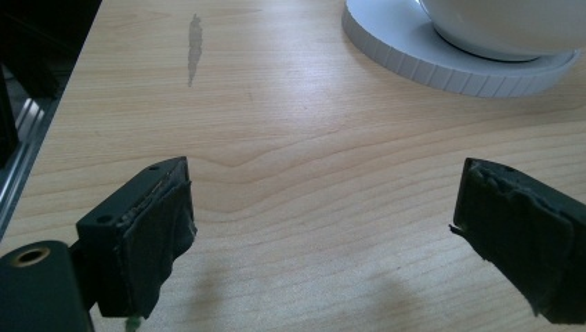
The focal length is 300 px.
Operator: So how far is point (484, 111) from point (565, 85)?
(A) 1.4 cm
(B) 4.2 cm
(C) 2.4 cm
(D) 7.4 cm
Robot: D
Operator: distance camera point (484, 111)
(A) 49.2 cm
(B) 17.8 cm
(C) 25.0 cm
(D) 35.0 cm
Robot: B
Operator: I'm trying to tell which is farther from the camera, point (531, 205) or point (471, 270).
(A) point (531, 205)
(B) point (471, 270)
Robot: B
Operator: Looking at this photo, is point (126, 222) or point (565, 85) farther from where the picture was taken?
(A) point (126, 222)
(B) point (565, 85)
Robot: B
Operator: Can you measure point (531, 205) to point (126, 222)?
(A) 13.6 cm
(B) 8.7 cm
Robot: B
